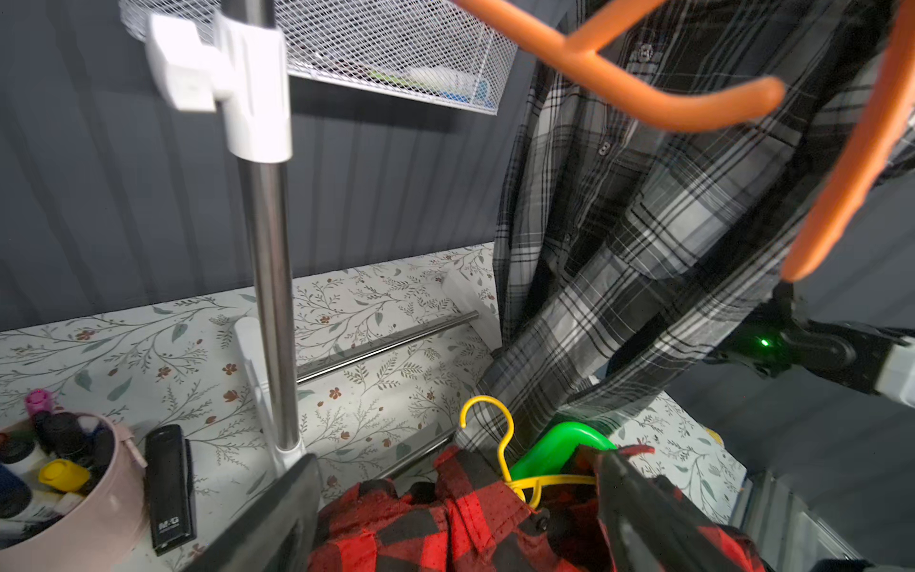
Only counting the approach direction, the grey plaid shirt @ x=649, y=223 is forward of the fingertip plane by two hundred three millimetres.
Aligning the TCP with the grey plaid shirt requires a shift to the right.
